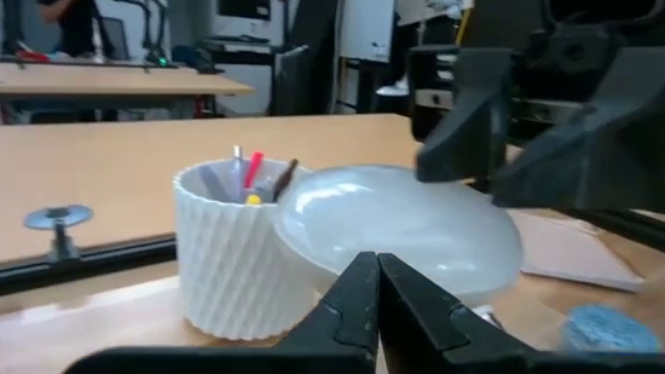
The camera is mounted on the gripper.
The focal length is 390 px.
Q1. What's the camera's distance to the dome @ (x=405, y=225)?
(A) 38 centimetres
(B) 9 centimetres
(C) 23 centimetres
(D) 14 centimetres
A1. (D) 14 centimetres

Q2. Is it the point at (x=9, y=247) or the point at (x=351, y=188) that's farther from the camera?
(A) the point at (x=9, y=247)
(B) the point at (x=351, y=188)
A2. (A) the point at (x=9, y=247)

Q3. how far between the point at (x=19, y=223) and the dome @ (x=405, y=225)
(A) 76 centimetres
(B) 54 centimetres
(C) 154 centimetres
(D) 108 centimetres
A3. (B) 54 centimetres

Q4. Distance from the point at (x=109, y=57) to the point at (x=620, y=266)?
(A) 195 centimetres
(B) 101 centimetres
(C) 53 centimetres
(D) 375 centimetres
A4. (D) 375 centimetres

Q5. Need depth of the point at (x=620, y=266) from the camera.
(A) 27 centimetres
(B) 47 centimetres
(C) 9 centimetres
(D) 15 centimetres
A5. (B) 47 centimetres

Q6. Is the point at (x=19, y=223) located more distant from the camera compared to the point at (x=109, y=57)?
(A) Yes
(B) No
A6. (B) No

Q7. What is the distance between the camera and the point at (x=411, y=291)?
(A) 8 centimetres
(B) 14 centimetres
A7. (A) 8 centimetres

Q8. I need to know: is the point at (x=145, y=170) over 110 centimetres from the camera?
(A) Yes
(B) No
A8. (B) No

